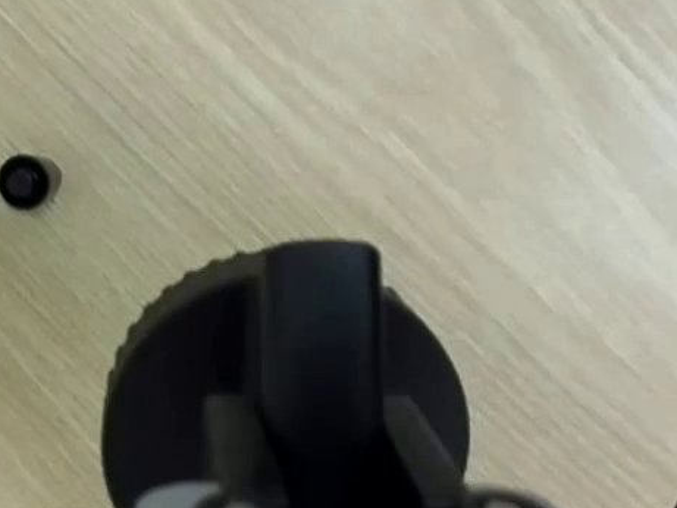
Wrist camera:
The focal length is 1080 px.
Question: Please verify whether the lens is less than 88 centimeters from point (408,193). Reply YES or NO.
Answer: YES.

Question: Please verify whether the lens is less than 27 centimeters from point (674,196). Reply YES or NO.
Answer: NO.

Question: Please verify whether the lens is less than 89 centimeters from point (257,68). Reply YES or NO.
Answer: YES.

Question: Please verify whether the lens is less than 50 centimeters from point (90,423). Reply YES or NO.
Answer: YES.

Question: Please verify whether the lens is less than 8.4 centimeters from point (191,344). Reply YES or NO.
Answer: NO.

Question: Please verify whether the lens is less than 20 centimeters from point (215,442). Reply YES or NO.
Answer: YES.

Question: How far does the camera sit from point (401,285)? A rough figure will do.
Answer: 38 centimeters.

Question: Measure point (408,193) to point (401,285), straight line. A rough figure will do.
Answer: 3 centimeters.

